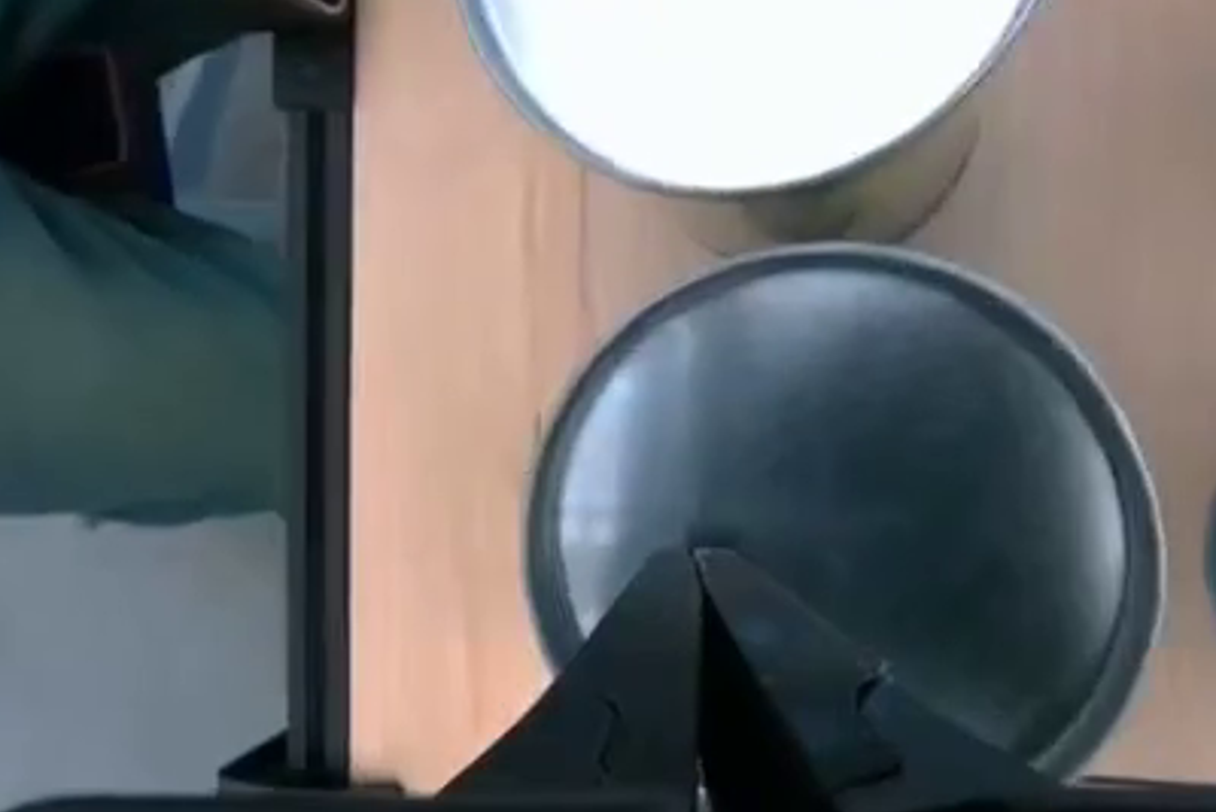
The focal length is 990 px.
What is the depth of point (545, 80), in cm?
11.2
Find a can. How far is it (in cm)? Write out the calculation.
Location: (746, 19)
Opposite edges: (484, 57), (998, 57)
Span in pixels = 998 - 484 = 514 px
Physical span ~ 5.6 cm
Distance from the camera = focal length * physical span / span in pixels = 990 * 5.6 / 514 = 10.8 cm
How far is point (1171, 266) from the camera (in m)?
0.184
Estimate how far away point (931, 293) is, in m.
0.113
